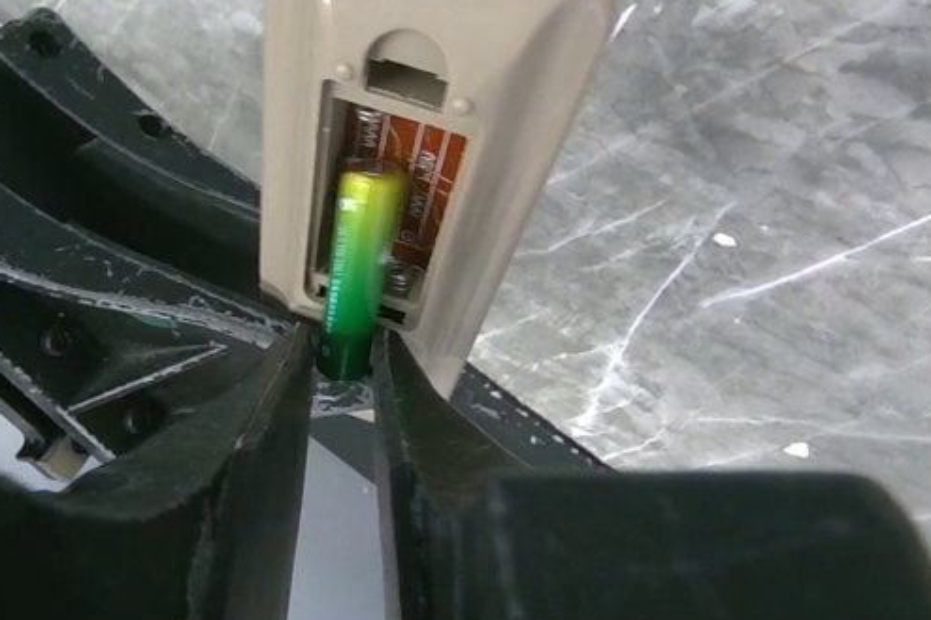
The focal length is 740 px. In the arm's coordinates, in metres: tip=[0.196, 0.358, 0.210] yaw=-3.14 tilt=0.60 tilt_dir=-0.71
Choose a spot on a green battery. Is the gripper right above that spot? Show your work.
Green battery: pixel (372, 191)
Where the gripper would land: (339, 340)
Gap right in the picture ≈ 0.009 m
Gap up in the picture ≈ 0.037 m
Picture right, in the arm's axes = (cos(yaw), sin(yaw)) = (cos(-3.14), sin(-3.14)) = (-1.000, -0.002)
Picture up, in the arm's axes = (-sin(yaw), cos(yaw)) = (0.002, -1.000)
Move = gap right · picture right + gap up · picture up = 0.009 · (-1.000, -0.002) + 0.037 · (0.002, -1.000) = (-0.009, -0.037) m
New position = tip + move = (0.196, 0.358) + (-0.009, -0.037) = (0.187, 0.321) m
Distance to move = √((-0.009)² + (-0.037)²) = 0.038 m
Lined up (within 0.02 m)? 0.038 ≥ 0.02, so no
